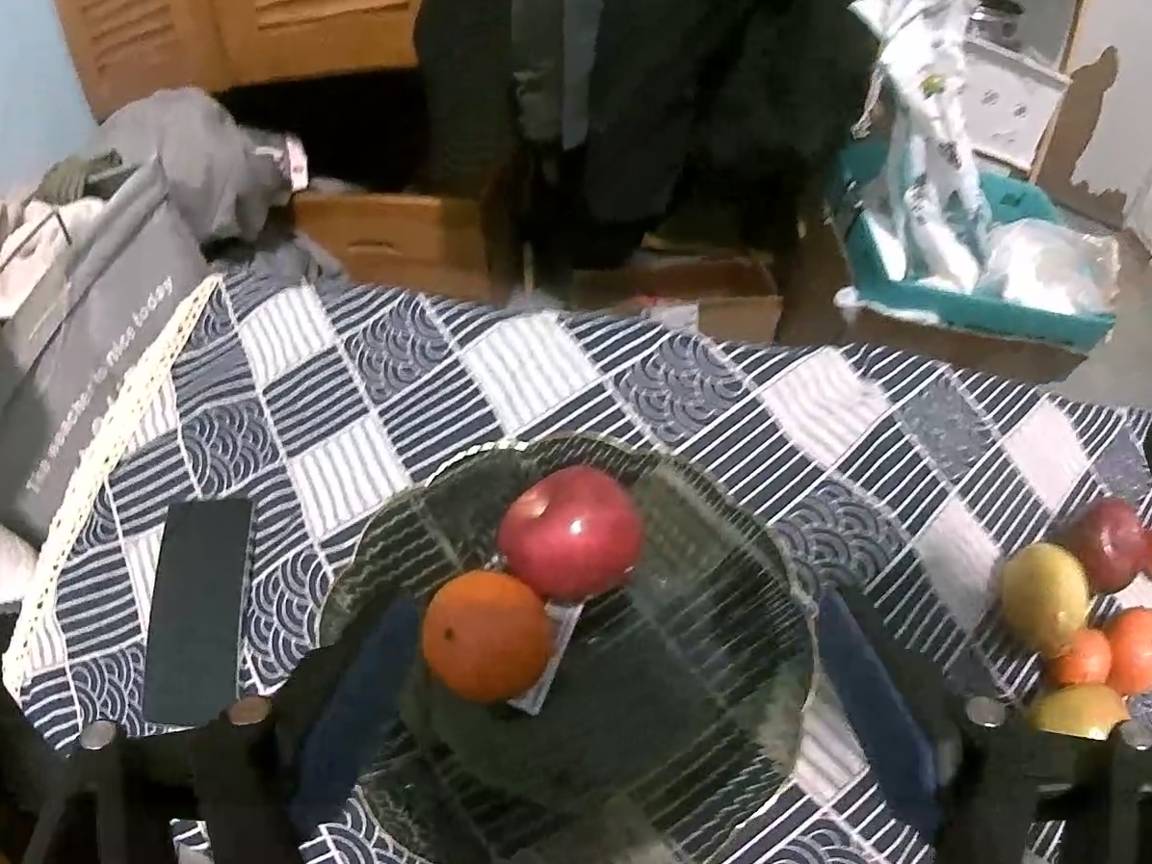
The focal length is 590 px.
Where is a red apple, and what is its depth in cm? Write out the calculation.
Pixel: (568, 537)
Edge pixels: (507, 568), (634, 505)
Size in the image = sqrt((634 - 507)^2 + (568 - 505)^2) = 142 px
True size ≈ 7.2 cm
Distance = focal length * true size / size in the image = 590 * 7.2 / 142 = 29.9 cm
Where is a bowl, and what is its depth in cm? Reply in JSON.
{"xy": [665, 733], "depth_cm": 28.1}
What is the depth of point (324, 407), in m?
0.388
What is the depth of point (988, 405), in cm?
39.1
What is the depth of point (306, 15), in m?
0.529
